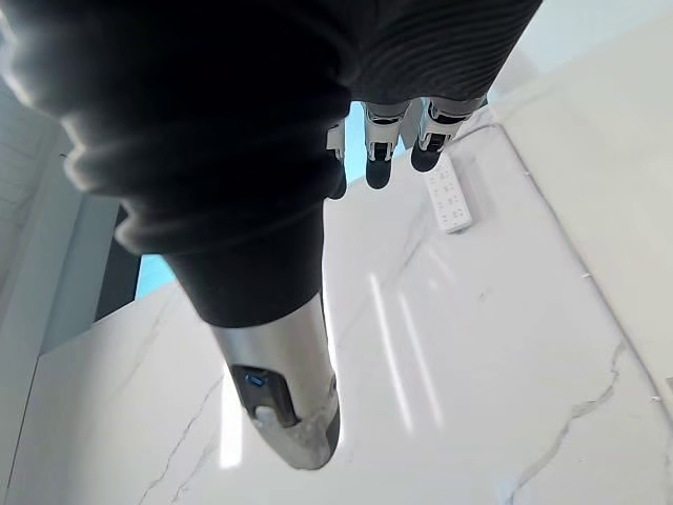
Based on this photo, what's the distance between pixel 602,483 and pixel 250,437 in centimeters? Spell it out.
sixty-four centimetres
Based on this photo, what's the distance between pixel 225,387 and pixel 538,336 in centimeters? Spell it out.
sixty-nine centimetres
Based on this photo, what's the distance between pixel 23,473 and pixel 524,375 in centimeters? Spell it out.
one hundred fifty-five centimetres
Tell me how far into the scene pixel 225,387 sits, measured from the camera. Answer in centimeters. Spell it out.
seventy-nine centimetres
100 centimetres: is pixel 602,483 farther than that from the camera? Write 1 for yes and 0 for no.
0
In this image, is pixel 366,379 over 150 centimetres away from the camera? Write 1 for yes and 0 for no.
0
